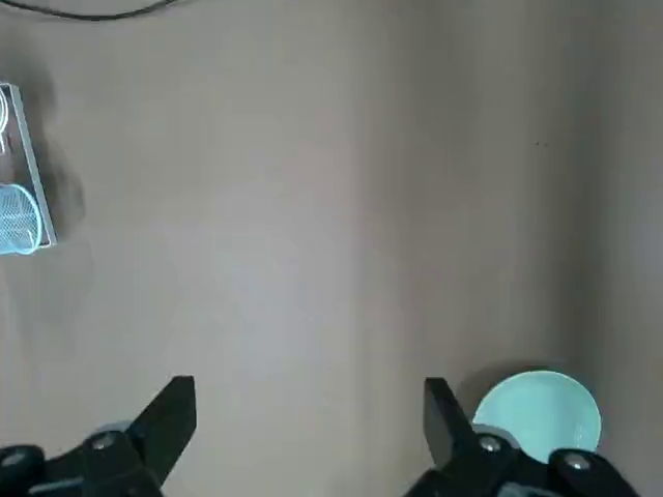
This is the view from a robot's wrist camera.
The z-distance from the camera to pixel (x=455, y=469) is 3 inches.
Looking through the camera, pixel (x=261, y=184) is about 23 inches away.
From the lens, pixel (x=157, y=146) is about 22 inches away.
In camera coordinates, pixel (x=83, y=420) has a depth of 25 inches.
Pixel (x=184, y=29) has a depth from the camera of 21 inches.
